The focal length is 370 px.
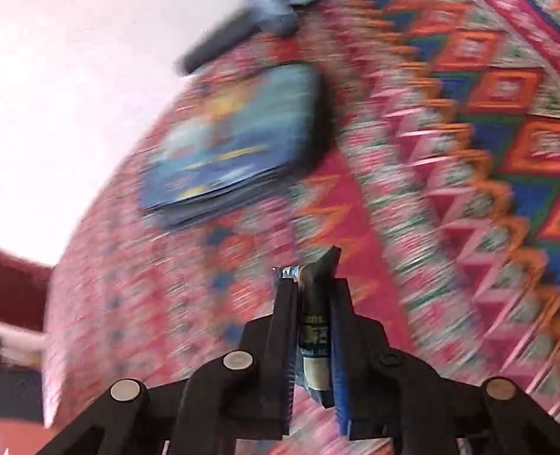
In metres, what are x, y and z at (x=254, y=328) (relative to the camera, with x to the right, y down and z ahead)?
(-0.007, 0.027, 0.096)

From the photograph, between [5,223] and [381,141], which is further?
[5,223]

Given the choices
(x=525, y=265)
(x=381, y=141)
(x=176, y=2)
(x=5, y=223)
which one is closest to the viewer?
(x=525, y=265)

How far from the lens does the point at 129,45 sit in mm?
401

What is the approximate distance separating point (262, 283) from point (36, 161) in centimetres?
54.1

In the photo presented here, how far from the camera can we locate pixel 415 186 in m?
0.172

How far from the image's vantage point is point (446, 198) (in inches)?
6.29

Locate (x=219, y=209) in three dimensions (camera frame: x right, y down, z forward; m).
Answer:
(-0.047, -0.013, 0.281)

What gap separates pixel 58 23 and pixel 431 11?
428 millimetres

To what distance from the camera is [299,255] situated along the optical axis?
21.4 centimetres

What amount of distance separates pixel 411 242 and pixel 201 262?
6.71 inches

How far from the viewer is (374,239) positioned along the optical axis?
18.2cm

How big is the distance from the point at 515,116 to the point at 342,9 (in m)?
0.180

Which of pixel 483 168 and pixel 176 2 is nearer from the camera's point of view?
pixel 483 168

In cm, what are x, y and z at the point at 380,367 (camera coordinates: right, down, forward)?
(2.0, 3.0, 7.1)

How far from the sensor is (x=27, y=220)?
2.191 feet

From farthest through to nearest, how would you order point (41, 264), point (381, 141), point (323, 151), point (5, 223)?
1. point (41, 264)
2. point (5, 223)
3. point (323, 151)
4. point (381, 141)

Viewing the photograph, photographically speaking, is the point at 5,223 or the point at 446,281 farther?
the point at 5,223

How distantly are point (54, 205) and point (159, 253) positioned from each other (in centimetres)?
46.6

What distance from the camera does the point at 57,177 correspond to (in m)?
0.582

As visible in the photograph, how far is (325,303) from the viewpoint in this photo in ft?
0.358

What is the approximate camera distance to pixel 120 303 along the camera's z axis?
371 mm

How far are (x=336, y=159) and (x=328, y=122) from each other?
1.19 inches
